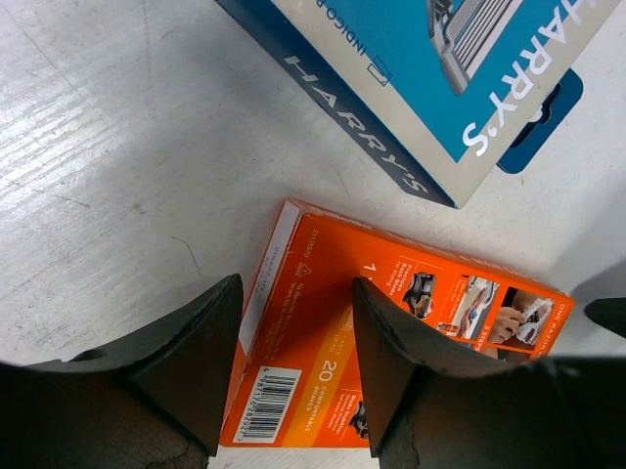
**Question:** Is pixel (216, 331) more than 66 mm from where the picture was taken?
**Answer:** Yes

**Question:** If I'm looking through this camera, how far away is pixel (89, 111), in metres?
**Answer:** Approx. 0.120 m

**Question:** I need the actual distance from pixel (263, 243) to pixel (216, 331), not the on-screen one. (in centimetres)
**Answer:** Approx. 5.3 cm

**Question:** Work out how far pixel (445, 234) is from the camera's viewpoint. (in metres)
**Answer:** Approx. 0.191 m

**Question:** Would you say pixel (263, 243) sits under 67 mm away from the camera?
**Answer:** No

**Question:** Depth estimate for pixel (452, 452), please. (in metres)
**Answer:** Approx. 0.054 m

